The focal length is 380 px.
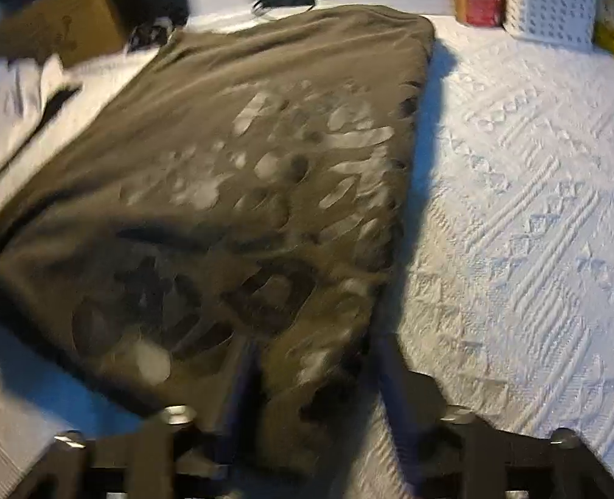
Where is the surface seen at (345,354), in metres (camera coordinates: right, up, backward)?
(0.012, -0.033, -0.116)

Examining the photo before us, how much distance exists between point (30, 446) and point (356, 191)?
18.9cm

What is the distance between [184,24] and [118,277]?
46.2 cm

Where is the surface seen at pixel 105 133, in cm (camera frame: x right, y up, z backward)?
(-13.6, 7.8, -21.9)

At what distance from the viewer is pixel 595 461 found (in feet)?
0.17

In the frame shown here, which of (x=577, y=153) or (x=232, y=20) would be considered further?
(x=232, y=20)

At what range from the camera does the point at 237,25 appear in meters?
0.41

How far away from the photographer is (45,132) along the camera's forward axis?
0.31 metres

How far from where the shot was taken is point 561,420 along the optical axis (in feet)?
0.32

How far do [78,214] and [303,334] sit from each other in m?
0.13

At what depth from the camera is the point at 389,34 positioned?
25.8cm

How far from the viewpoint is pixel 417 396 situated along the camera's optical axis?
0.08 meters

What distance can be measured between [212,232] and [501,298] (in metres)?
0.12

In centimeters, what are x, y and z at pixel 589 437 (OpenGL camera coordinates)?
(9.7, -6.5, -9.0)

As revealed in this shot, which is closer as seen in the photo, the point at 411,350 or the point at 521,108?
the point at 411,350

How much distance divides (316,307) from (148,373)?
6.3cm

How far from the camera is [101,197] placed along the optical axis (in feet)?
0.57

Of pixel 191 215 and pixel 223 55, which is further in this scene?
pixel 223 55

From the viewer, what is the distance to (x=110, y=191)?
17.9 cm

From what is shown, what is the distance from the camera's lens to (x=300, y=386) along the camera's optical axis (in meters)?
0.11

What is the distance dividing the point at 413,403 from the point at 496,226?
4.19 inches

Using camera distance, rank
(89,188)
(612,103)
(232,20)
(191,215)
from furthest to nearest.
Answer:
(232,20), (612,103), (89,188), (191,215)

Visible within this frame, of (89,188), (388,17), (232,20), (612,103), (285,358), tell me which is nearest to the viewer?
(285,358)
